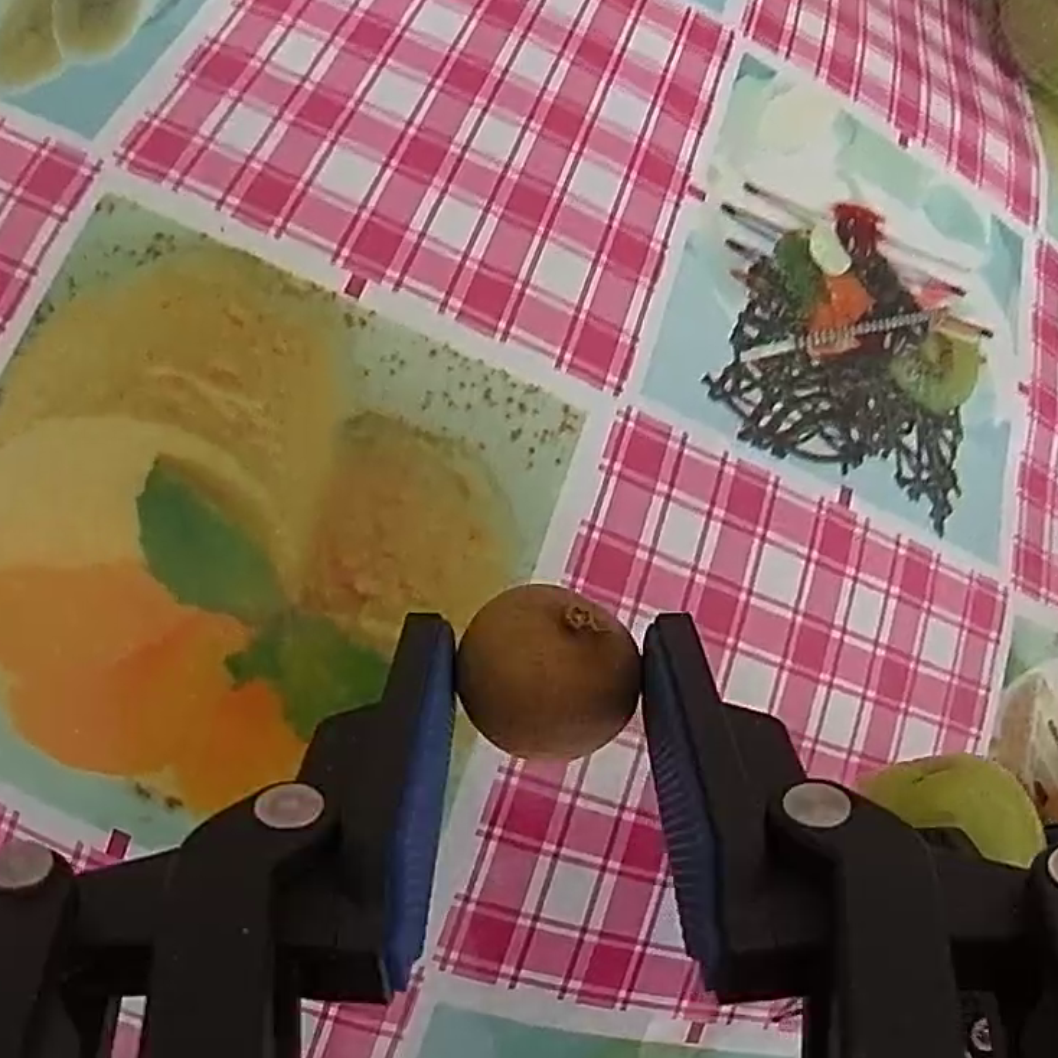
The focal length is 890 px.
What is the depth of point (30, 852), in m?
0.067
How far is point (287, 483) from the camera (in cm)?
16.3
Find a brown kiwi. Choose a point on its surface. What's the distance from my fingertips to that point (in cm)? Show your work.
Where the fingertips would meet: at (537, 645), depth ≈ 13.1 cm
Brown kiwi: at (547, 669), depth ≈ 11.3 cm
Ahead = object depth - fingertip depth = 11.3 - 13.1 = -1.8 cm
Right of the fingertips ≈ 0.1 cm
Down from the fingertips ≈ -0.1 cm
Distance = √(ahead² + right² + down²) = √((-1.8)² + 0.1² + (-0.1)²) = 1.8 cm
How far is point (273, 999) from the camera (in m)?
0.055
